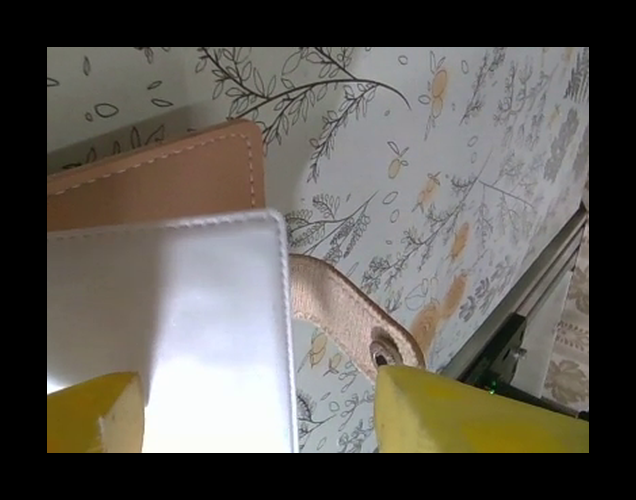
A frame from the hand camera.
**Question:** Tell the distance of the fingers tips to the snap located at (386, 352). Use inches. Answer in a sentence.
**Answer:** The gap is 1.5 in.

